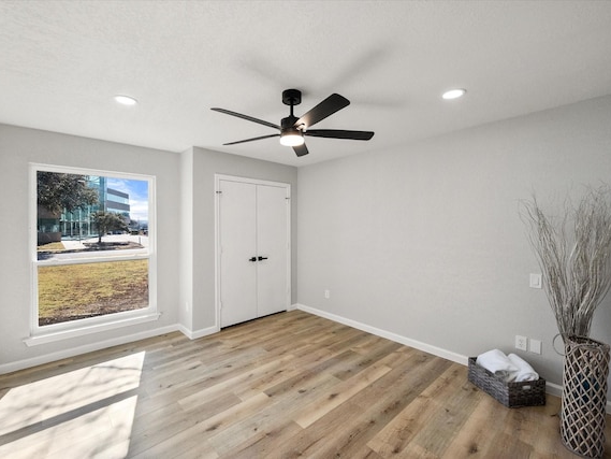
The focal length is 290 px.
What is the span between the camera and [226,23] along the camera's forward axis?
1411 mm

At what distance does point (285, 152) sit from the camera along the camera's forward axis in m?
3.84

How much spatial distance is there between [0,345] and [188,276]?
6.03 ft

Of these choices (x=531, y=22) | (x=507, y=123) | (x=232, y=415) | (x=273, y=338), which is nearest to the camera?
(x=531, y=22)

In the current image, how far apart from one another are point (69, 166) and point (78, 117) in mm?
776

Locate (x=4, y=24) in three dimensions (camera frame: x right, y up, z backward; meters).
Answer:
(-1.49, 1.02, -1.37)

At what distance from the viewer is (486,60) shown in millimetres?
1778

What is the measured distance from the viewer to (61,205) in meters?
3.09

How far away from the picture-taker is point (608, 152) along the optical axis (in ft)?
7.47

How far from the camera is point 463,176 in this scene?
302 centimetres

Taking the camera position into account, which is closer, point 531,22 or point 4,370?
point 531,22

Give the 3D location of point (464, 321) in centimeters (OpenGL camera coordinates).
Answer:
(165, -96, -303)

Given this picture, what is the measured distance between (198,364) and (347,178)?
9.76ft

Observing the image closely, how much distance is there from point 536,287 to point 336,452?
7.13 ft

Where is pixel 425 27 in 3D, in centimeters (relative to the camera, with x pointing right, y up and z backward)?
(61, 102, -147)

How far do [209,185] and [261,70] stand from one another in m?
2.20

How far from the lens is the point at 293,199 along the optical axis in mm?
4828

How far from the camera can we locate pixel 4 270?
8.97 feet

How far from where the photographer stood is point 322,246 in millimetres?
4506

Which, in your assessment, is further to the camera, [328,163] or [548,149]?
[328,163]

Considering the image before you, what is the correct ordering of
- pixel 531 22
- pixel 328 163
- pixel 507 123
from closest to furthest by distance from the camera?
pixel 531 22, pixel 507 123, pixel 328 163

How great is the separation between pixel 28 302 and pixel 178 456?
7.95ft
